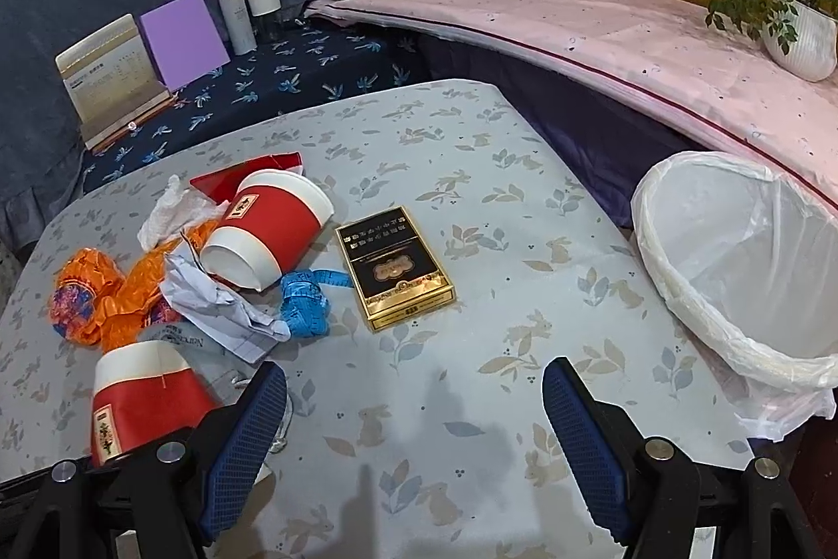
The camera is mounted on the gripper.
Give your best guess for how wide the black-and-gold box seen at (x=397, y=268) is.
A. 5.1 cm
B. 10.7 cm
A
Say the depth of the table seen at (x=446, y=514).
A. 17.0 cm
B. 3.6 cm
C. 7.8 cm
A
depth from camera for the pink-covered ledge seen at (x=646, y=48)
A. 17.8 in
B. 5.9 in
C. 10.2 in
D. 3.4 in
A
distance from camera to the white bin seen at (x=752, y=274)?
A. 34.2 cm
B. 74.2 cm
A
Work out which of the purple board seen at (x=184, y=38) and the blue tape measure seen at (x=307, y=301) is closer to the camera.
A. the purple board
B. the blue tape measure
B
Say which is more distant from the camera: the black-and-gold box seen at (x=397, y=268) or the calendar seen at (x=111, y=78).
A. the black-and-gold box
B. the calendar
B
